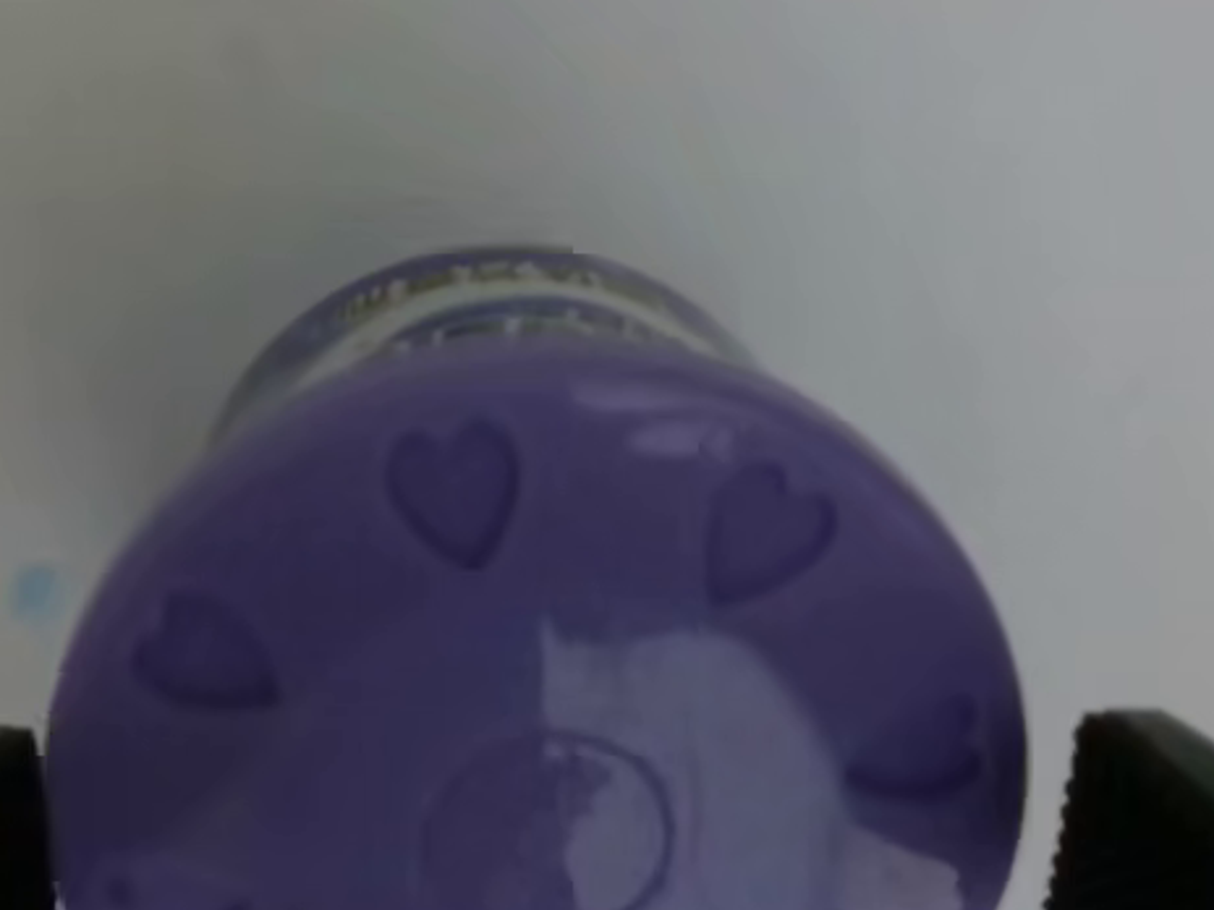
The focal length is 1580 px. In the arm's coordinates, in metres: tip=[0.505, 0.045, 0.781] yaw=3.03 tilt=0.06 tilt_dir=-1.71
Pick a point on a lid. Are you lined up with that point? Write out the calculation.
Lid: at (540, 879)
Spot straight below the gripper: (545, 775)
Error right in the image: about -0.001 m
Error up in the image: about -0.001 m
Image right, in the arm's axes = (cos(yaw), sin(yaw)) = (cos(3.03), sin(3.03)) = (-0.994, 0.111)
Image up, in the arm's axes = (-sin(yaw), cos(yaw)) = (-0.111, -0.994)
Move = error right * image right + error up * image up = -0.001 * (-0.994, 0.111) + (-0.001) * (-0.111, -0.994) = (0.001, 0.001) m
Goal = tip + move = (0.505, 0.045) + (0.001, 0.001) = (0.506, 0.046) m
Distance to move = sqrt(0.001^2 + 0.001^2) = 0.001 m
Lined up (within 0.02 m)? 0.001 < 0.02, so yes
